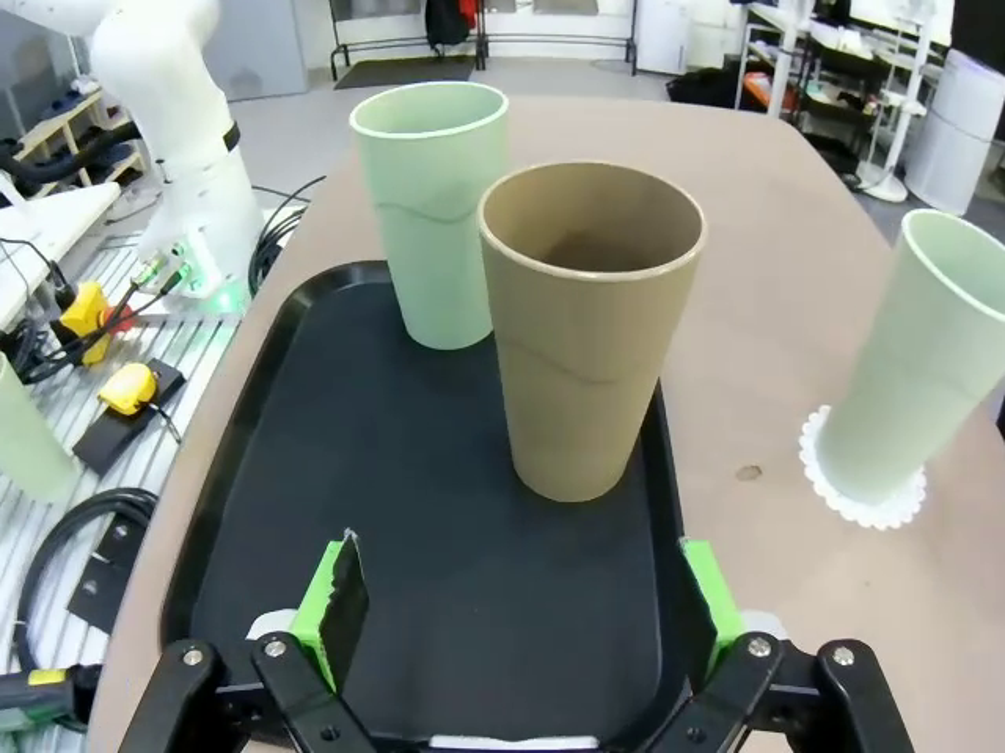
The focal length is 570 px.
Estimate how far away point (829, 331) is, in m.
0.388
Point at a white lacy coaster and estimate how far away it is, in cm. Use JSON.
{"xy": [899, 510], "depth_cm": 28.5}
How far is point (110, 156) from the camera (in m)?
2.374
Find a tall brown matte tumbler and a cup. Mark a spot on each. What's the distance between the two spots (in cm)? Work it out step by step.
Tall brown matte tumbler: pixel (591, 243), depth ≈ 25.6 cm
Cup: pixel (431, 140), depth ≈ 25.3 cm
Difference across the image ≈ 9.2 cm
Depth difference = 25.6 − 25.3 = 0.3 cm
Total distance = √(difference across the image² + depth difference²) = √(9.2² + 0.3²) = 9.2 cm
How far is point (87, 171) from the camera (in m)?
2.314
